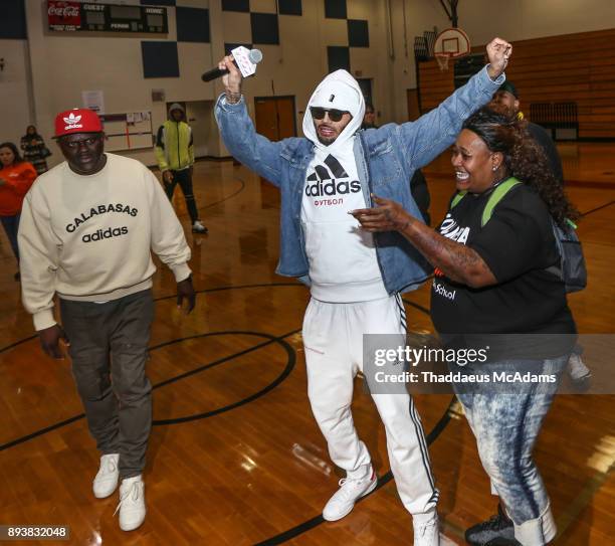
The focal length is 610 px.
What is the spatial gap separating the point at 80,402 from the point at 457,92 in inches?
119

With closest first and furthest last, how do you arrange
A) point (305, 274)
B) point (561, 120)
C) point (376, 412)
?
1. point (305, 274)
2. point (376, 412)
3. point (561, 120)

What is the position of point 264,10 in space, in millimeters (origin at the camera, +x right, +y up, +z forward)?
(-1331, 8177, 18906)

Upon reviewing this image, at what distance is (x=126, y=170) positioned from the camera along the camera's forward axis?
2.71 metres

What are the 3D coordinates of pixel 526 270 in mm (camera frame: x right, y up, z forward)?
(632, 6, 1755)

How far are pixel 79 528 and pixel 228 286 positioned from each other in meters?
3.64

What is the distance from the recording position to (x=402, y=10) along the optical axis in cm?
2148

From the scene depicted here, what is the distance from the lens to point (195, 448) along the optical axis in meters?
3.24

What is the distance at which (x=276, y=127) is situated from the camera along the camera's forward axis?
20.0 metres

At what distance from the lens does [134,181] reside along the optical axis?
8.85 ft

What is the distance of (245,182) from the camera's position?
14016mm

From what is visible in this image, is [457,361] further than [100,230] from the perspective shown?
No

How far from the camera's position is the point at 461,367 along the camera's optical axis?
6.48ft

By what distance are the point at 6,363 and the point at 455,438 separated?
3.42 m

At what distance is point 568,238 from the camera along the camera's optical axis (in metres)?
1.88

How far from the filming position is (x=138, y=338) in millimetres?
2768

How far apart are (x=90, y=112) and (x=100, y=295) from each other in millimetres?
786

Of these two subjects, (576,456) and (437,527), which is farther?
(576,456)

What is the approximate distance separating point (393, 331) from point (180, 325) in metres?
3.19

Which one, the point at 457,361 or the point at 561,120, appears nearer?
the point at 457,361

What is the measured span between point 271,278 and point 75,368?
3645mm

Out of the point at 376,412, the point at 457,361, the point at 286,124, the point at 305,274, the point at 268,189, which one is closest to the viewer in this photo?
the point at 457,361

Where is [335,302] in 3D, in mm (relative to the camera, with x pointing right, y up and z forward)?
(107, -113, 2346)
